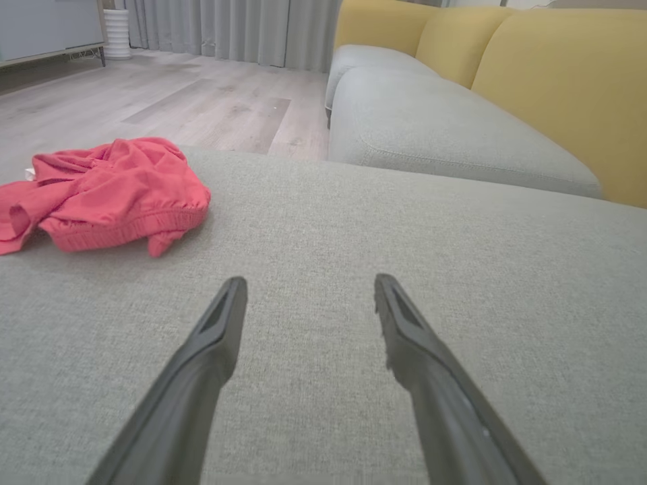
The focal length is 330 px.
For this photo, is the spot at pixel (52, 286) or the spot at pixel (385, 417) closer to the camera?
The spot at pixel (385, 417), I think.
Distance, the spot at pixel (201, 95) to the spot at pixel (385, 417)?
Somewhere around 239.7 centimeters.
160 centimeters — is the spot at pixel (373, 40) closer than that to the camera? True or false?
False.
